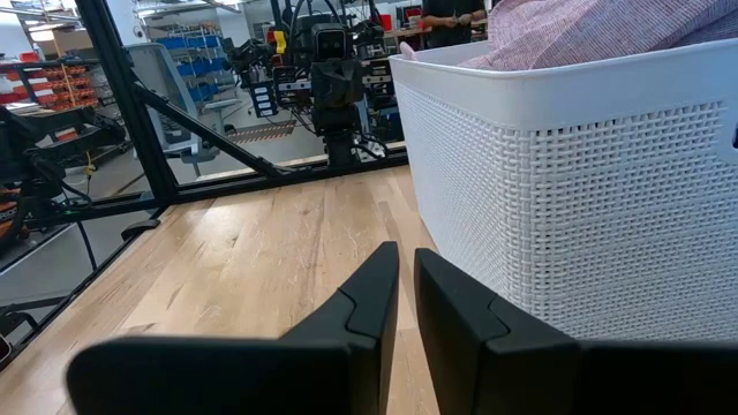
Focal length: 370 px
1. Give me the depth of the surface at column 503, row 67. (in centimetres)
20.8 cm
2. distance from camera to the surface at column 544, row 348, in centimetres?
4.2 cm
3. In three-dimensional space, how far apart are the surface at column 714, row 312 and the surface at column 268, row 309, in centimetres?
35.8 cm
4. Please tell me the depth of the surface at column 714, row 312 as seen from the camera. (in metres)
0.225 m
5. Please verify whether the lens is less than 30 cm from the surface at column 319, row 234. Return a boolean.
false
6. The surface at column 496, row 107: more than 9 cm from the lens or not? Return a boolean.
true
